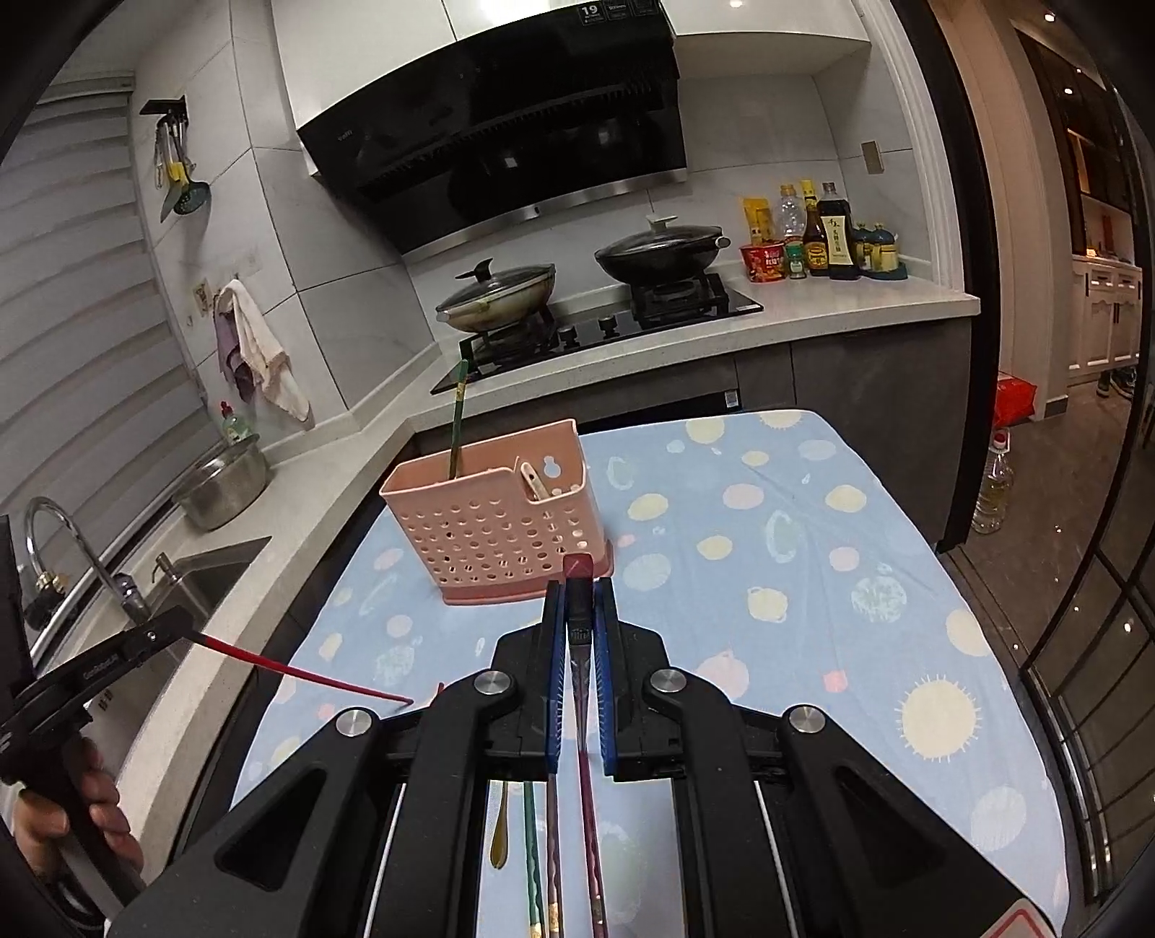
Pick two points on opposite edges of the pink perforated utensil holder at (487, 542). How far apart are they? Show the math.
Actual size ≈ 16.0 cm
Opposite edges: (474, 444), (518, 600)
Apparent size = √((518 - 474)² + (600 - 444)²) = 162 px
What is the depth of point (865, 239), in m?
0.881
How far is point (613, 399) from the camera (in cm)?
86.4
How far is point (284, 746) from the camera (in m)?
0.319
